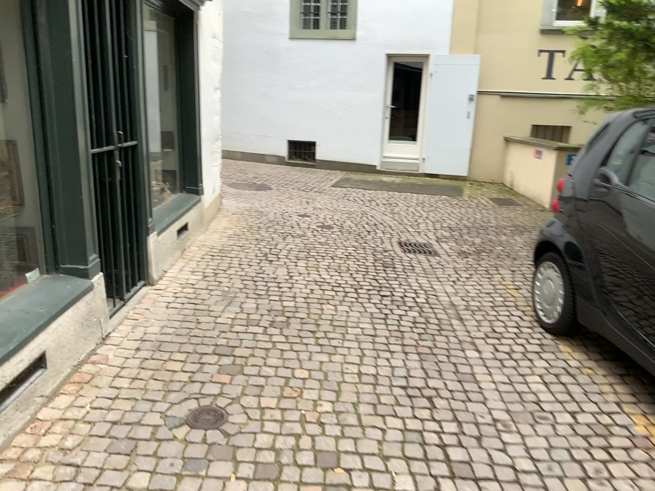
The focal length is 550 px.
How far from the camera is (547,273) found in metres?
3.76

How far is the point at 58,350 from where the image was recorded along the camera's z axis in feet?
8.63

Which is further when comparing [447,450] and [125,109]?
[125,109]

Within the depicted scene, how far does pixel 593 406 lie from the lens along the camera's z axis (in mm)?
2924

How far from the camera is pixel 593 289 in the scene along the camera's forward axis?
3361 mm

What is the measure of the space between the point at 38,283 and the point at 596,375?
10.5ft

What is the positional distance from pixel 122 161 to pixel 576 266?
300 cm

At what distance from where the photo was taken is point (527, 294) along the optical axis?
4684mm

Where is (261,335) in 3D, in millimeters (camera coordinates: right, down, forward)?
(-396, 578, 3539)

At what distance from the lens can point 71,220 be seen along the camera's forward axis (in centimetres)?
293

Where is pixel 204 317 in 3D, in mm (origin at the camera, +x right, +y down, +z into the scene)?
(-802, 488, 3734)

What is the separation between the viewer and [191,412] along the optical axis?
8.55 ft

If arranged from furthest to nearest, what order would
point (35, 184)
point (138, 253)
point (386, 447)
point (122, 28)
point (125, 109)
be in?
1. point (138, 253)
2. point (125, 109)
3. point (122, 28)
4. point (35, 184)
5. point (386, 447)

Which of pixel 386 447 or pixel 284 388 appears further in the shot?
pixel 284 388

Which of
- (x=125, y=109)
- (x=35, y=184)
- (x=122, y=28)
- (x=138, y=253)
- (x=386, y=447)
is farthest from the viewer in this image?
(x=138, y=253)

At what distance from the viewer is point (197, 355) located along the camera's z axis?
3176 millimetres

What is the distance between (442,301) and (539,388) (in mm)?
1440

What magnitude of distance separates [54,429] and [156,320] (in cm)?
128

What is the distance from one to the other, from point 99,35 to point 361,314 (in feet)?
8.15

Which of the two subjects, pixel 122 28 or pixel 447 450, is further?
pixel 122 28

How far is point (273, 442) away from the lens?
2422 millimetres

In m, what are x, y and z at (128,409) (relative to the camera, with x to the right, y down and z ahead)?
(-0.92, 0.77, 2.58)

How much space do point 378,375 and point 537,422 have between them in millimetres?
859
